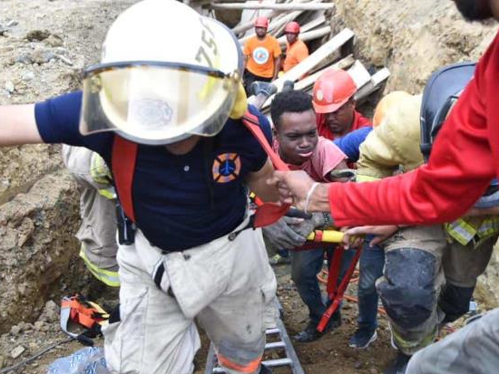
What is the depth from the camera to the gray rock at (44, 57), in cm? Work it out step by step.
Edge pixels: (30, 55), (54, 57)
True size across the line of sight ≈ 25.2 cm
Size in the image = sqrt((54 - 30)^2 + (57 - 55)^2) = 24 px
Focal length ≈ 560 px
Distance = focal length * true size / size in the image = 560 * 25.2 / 24 = 588.0 cm
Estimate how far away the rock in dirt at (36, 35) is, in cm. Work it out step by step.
Edge pixels: (25, 36), (50, 35)
True size across the line of sight ≈ 28.8 cm
Size in the image = sqrt((50 - 25)^2 + (36 - 35)^2) = 25 px
Distance = focal length * true size / size in the image = 560 * 28.8 / 25 = 645.1 cm
